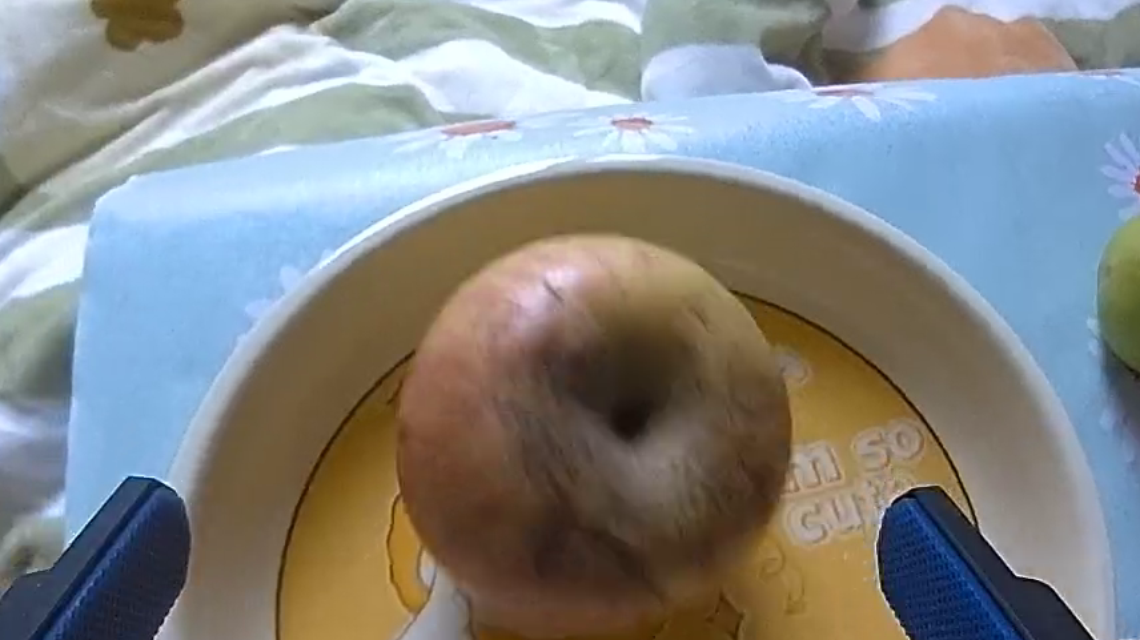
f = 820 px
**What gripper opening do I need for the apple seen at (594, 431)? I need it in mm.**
Approximately 67 mm.

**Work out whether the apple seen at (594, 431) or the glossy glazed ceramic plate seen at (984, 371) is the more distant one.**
Looks like the glossy glazed ceramic plate.

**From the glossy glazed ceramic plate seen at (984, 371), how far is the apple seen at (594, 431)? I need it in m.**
About 0.11 m, straight-line.

